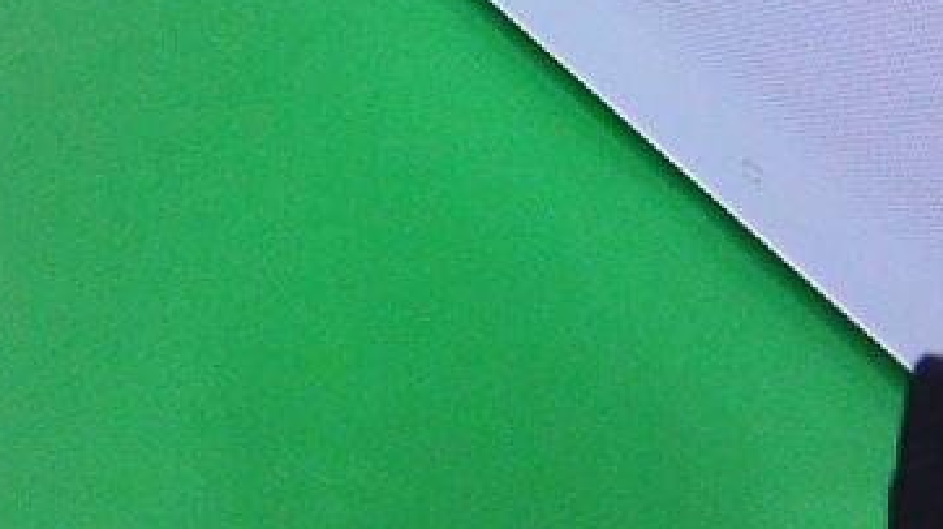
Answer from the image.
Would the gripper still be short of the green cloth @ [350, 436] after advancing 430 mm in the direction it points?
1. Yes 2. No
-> 2.
